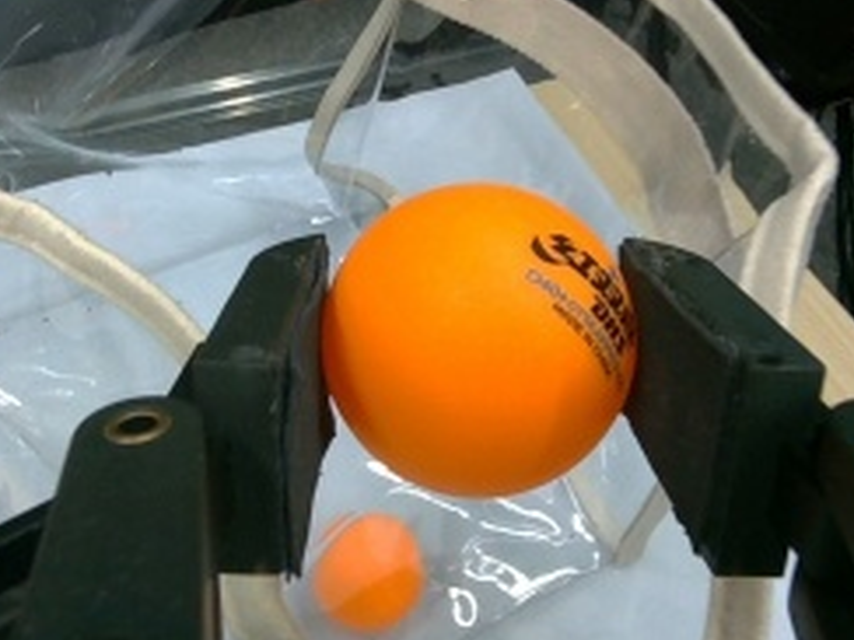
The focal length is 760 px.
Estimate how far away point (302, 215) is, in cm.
38.3
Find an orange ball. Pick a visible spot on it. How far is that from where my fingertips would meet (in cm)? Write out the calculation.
Where the fingertips would meet: pixel (471, 298), depth ≈ 11.2 cm
Orange ball: pixel (369, 568), depth ≈ 25.9 cm
Forward = object depth - fingertip depth = 25.9 - 11.2 = 14.7 cm
Right of the fingertips ≈ -2.3 cm
Down from the fingertips ≈ 10.1 cm
Straight-line distance = sqrt(forward^2 + right^2 + down^2) = sqrt(14.7^2 + (-2.3)^2 + 10.1^2) = 18.0 cm
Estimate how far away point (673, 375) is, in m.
0.080
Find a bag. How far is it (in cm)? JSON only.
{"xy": [64, 75], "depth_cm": 24.0}
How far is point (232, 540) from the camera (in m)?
0.074
